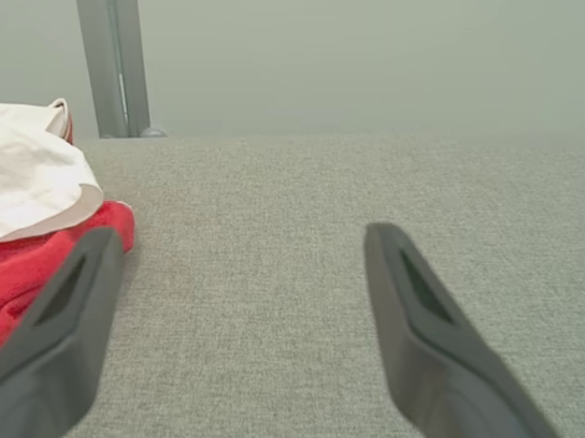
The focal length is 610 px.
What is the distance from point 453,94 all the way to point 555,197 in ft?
1.405

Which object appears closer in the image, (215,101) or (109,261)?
(109,261)

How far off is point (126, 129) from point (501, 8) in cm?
50.4

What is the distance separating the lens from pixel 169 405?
0.822 feet

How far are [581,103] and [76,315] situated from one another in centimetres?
86.9

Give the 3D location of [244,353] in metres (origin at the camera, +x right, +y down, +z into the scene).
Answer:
(-0.022, 0.061, 0.277)

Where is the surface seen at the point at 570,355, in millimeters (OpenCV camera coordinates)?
(124, 62, 292)

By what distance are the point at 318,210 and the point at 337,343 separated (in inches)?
4.72

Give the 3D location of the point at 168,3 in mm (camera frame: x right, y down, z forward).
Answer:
(-155, -270, 738)

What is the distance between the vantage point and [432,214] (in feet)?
1.282

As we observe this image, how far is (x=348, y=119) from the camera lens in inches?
32.50

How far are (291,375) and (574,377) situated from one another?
12.3 cm

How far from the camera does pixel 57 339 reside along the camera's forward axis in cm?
7.8

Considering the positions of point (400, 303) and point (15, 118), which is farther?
point (15, 118)

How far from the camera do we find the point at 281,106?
81.9 cm

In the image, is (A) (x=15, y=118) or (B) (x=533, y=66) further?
(B) (x=533, y=66)

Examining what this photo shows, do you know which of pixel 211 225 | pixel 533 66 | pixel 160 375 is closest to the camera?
pixel 160 375

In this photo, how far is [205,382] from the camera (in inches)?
10.31

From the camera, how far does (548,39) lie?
0.785 meters

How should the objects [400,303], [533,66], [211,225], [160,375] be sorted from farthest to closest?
1. [533,66]
2. [211,225]
3. [160,375]
4. [400,303]

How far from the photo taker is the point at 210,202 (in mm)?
388

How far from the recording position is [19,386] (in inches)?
2.82

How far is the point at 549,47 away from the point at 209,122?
1.454ft
